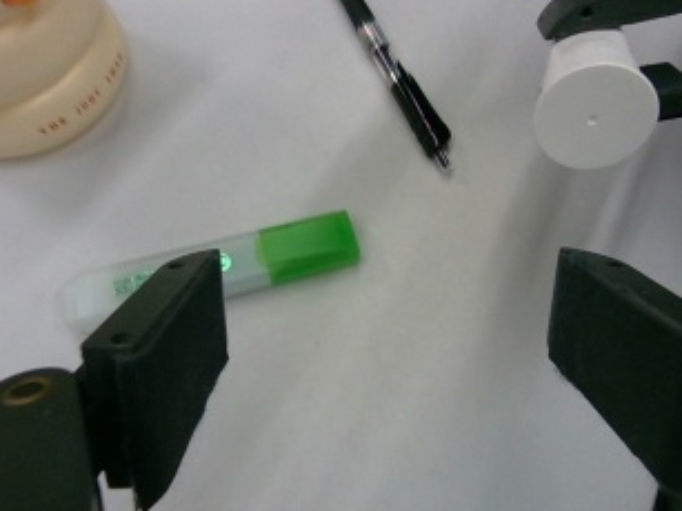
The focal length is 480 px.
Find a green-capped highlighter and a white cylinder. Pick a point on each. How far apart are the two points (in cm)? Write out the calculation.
Green-capped highlighter: pixel (287, 252), depth ≈ 20.0 cm
White cylinder: pixel (598, 103), depth ≈ 14.5 cm
Gap across the image ≈ 11.1 cm
Depth gap = 20.0 - 14.5 = 5.5 cm
Straight-line distance = sqrt(gap across the image^2 + depth gap^2) = sqrt(11.1^2 + 5.5^2) = 12.4 cm
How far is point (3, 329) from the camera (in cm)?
19.5
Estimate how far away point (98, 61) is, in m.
0.215
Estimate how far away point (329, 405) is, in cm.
19.1
